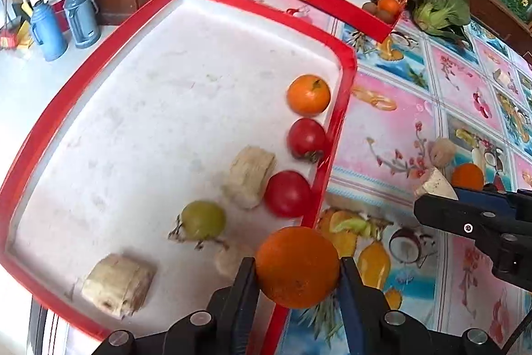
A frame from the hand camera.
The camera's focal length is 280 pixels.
will need to grip the orange at <296, 262>, how wide is it
34 mm
